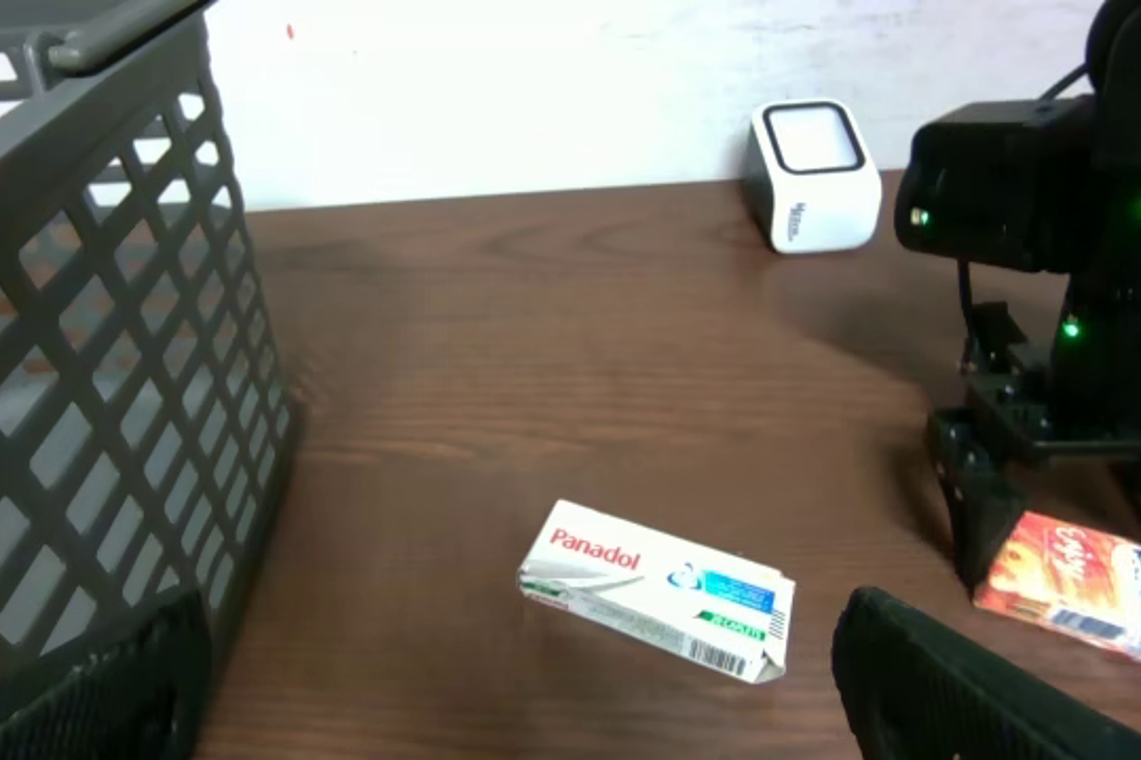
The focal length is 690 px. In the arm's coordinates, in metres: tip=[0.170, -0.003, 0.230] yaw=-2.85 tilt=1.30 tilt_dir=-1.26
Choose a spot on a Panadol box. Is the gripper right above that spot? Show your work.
Panadol box: pixel (696, 600)
Where the gripper would land: below the image
Gap right in the image ≈ 0.073 m
Gap up in the image ≈ 0.126 m
Image right, in the arm's axes = (cos(yaw), sin(yaw)) = (cos(-2.85), sin(-2.85)) = (-0.958, -0.287)
Image up, in the arm's axes = (-sin(yaw), cos(yaw)) = (0.287, -0.958)
Move = gap right * image right + gap up * image up = 0.073 * (-0.958, -0.287) + 0.126 * (0.287, -0.958) = (-0.034, -0.142) m
Goal = tip + move = (0.170, -0.003) + (-0.034, -0.142) = (0.136, -0.145) m
Distance to move = sqrt((-0.034)^2 + (-0.142)^2) = 0.146 m
Lined up (within 0.02 m)? 0.146 >= 0.02, so no
